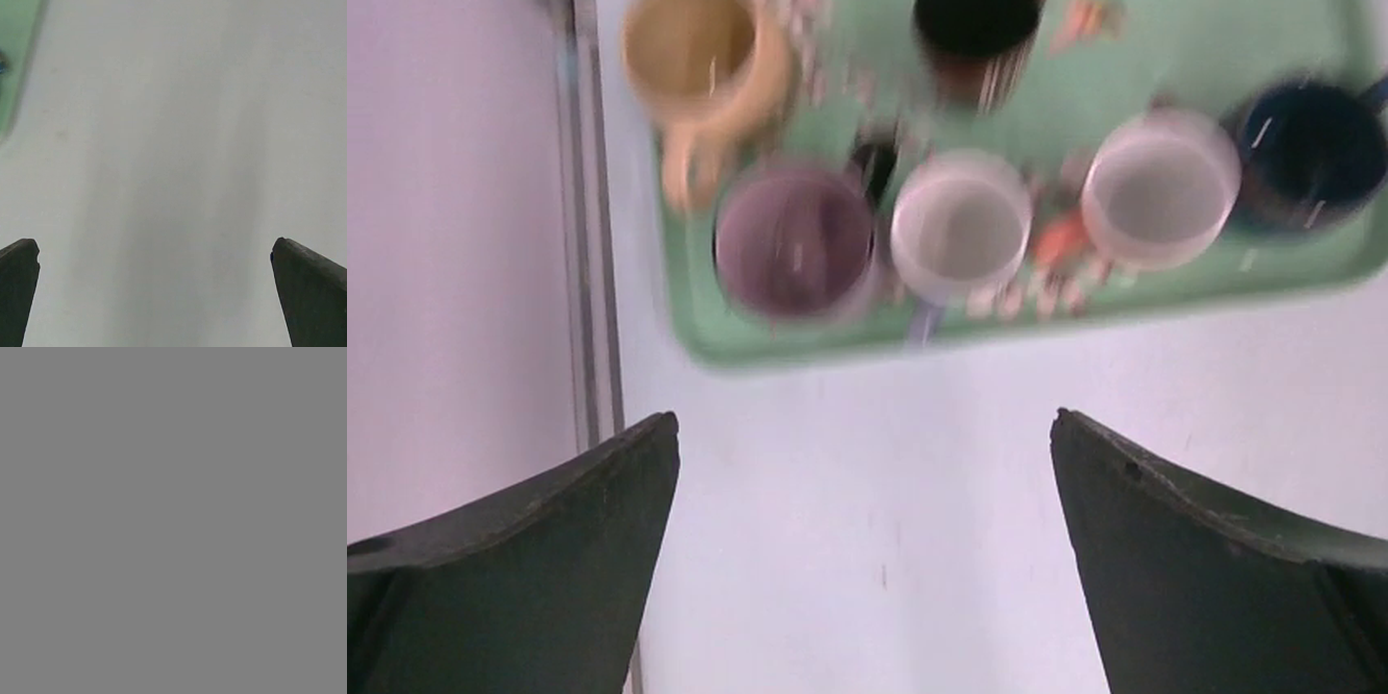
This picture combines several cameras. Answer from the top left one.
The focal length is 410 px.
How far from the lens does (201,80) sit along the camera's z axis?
40.4cm

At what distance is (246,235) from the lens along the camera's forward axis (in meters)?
0.344

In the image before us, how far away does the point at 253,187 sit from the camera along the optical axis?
357 millimetres

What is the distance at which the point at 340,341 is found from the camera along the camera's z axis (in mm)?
95

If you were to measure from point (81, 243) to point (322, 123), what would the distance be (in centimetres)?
24.1

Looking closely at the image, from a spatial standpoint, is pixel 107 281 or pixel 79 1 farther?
pixel 79 1

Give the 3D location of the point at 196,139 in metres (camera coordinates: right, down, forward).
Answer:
(0.021, -0.031, 0.384)

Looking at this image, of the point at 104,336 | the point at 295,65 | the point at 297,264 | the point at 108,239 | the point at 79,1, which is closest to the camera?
the point at 297,264

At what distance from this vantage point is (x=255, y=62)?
15.76 inches

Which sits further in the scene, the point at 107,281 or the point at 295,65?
the point at 295,65

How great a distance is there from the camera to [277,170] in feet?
1.178

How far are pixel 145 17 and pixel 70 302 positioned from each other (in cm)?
30.2

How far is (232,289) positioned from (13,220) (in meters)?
0.218

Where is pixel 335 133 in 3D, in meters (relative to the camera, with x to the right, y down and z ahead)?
(0.140, -0.034, 0.361)

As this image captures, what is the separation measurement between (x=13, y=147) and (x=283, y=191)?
10.69 inches

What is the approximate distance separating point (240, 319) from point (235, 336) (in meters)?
0.014

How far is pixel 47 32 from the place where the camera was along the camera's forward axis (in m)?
0.463

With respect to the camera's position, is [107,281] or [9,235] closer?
[107,281]

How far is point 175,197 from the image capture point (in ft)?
1.206

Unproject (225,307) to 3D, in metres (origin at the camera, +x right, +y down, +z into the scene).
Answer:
(0.042, 0.110, 0.327)

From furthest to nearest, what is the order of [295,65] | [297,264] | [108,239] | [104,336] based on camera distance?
[295,65]
[108,239]
[104,336]
[297,264]

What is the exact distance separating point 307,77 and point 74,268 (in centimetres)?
27.6

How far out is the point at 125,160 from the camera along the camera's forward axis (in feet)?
1.279
